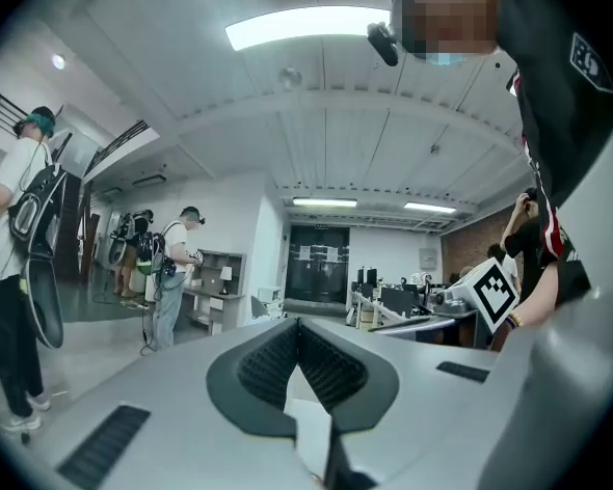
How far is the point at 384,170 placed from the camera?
2.547 meters

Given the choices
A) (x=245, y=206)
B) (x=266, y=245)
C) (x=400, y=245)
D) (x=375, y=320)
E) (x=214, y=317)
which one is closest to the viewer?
(x=214, y=317)

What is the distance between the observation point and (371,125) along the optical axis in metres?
1.669

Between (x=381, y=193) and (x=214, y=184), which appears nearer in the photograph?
(x=214, y=184)

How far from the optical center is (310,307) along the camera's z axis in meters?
4.560

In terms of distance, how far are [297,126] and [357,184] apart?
177.4 centimetres

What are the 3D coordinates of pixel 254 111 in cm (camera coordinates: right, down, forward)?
(-56.2, -148.0, 136.1)

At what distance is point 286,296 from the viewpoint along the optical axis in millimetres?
4676

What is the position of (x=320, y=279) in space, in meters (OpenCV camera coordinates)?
(0.426, 1.051, 4.676)

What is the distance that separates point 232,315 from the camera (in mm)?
2046

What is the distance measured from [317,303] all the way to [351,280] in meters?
1.227

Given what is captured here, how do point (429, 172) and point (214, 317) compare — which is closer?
point (214, 317)

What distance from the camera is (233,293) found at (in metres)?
2.197

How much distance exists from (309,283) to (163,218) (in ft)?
13.705

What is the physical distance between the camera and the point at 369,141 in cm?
195.6

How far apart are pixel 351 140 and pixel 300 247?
3.403 meters

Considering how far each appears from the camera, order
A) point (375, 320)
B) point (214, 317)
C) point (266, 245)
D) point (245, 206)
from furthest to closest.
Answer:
point (266, 245) → point (245, 206) → point (375, 320) → point (214, 317)

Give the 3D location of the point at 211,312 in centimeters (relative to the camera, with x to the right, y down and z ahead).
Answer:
(-128.4, 93.8, 183.6)

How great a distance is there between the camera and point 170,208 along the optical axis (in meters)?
2.711

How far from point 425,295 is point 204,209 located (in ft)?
14.824

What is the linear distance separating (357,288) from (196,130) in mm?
4920

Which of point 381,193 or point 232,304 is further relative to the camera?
point 381,193

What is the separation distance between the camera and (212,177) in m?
2.521
